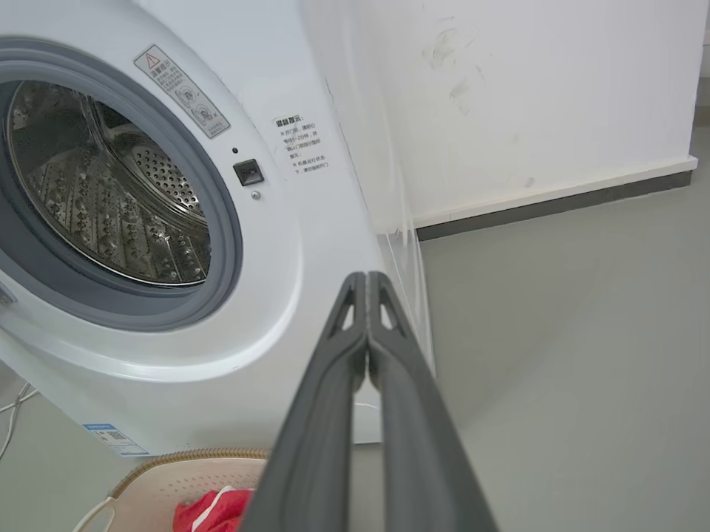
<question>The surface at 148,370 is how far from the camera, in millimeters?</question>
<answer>I'd estimate 533 millimeters.</answer>
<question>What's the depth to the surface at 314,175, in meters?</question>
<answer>It's about 0.316 meters away.</answer>
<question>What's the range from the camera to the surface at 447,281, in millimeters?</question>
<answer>It's 883 millimeters away.</answer>
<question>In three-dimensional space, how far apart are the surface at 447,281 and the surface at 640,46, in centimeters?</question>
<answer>Estimated: 64.3 centimeters.</answer>
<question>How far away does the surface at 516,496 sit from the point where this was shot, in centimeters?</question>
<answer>47.8 centimeters.</answer>
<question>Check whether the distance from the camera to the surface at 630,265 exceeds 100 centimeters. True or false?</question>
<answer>False</answer>
